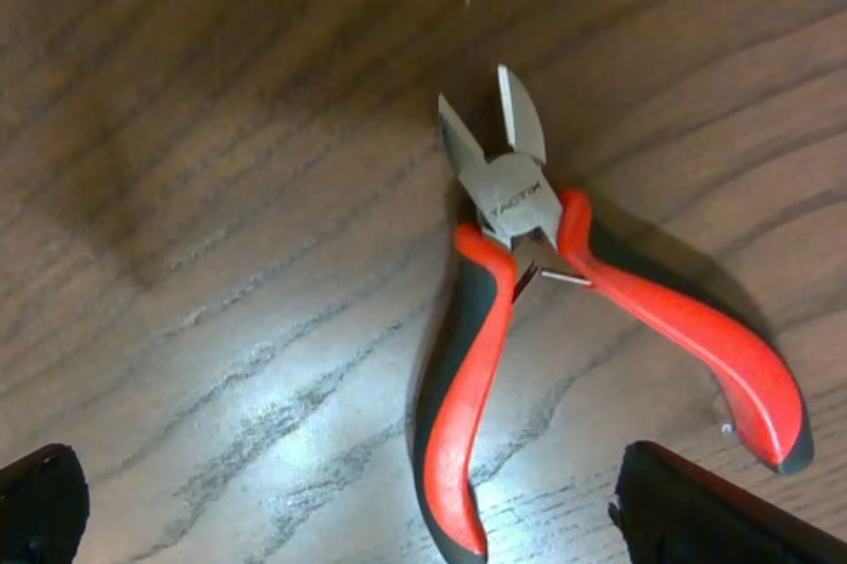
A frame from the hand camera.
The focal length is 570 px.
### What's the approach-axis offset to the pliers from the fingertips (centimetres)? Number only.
2.7

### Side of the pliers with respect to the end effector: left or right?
right

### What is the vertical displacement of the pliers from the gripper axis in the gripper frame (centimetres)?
up 3.9

